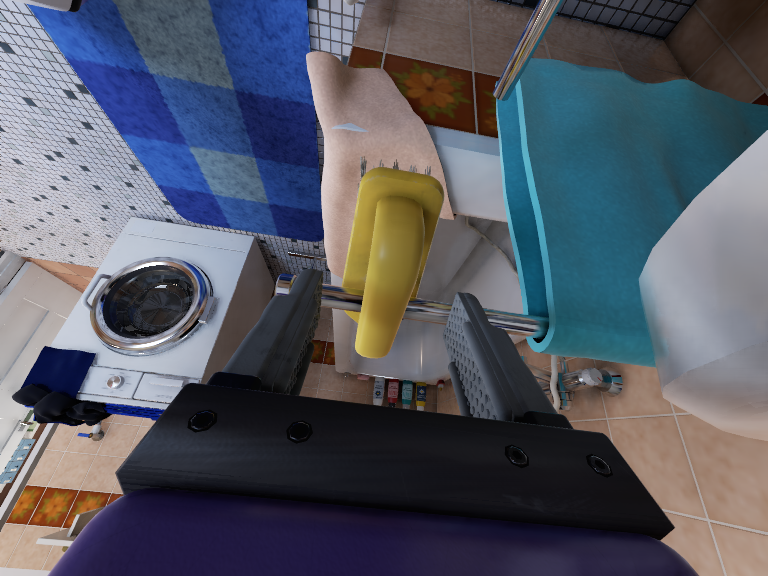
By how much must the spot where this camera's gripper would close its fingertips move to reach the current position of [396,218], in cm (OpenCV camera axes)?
(0.5, -4.3, -0.6)

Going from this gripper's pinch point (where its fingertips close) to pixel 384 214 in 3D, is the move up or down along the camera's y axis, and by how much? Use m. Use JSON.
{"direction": "up", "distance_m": 0.046}

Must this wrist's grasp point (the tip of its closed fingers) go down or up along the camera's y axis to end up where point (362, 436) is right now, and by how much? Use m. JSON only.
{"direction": "down", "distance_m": 0.020}

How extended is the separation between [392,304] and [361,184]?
0.223 feet

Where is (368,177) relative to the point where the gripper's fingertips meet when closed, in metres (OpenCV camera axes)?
(-0.010, -0.068, 0.007)

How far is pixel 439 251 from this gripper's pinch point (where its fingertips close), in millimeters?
1188

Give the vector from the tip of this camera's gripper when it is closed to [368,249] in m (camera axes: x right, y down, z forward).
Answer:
(-0.012, -0.034, 0.045)

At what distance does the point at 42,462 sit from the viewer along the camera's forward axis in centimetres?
153.9

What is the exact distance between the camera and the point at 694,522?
1.604 feet

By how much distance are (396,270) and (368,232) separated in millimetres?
51

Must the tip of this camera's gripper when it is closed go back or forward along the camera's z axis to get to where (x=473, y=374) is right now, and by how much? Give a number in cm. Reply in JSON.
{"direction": "back", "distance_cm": 4.0}

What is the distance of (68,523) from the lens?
1.451 meters

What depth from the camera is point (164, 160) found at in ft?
3.743

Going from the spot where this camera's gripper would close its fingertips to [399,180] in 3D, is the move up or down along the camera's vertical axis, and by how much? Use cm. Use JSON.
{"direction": "up", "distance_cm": 6.6}

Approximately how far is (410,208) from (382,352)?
10.4 cm

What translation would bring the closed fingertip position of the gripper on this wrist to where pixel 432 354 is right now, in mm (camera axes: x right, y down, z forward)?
(293, 394, 1657)

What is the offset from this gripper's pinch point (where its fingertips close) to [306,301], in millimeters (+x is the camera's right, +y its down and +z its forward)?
(-32, -3, -36)

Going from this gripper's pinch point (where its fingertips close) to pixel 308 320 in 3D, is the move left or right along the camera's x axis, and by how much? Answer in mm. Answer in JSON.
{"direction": "left", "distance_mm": 28}

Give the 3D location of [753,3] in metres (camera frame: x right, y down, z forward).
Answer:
(0.640, -0.493, 0.517)

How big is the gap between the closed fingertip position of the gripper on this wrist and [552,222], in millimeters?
177
